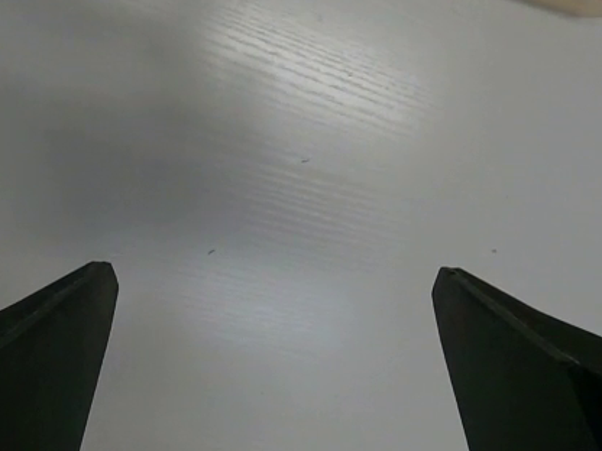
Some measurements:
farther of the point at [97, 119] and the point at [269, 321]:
The point at [269, 321].
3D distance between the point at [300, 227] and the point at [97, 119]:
4.5 in.
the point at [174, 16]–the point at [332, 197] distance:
4.6 in.
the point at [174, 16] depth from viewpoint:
10.0 in.
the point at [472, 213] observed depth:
12.4 in.
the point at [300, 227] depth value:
11.8 in.
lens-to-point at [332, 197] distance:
11.7 in.
